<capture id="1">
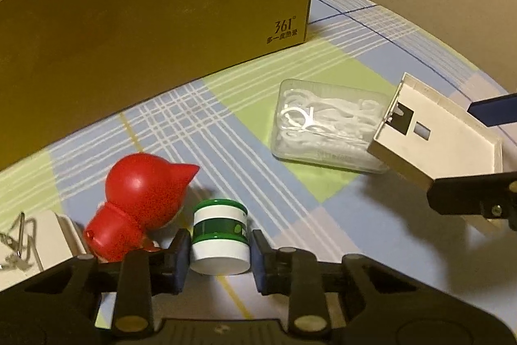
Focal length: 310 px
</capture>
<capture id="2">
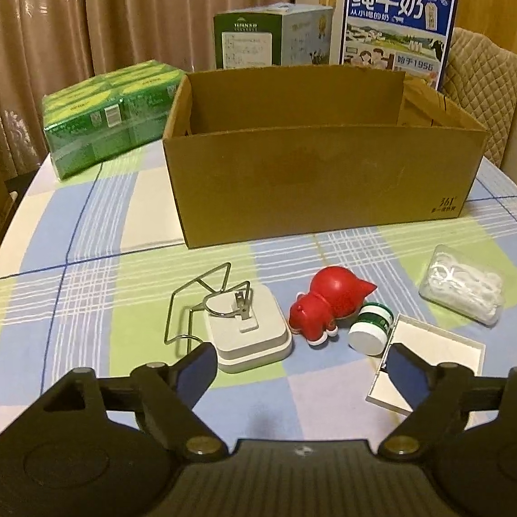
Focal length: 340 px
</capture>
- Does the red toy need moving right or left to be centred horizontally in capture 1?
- right
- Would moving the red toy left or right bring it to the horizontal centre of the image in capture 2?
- left
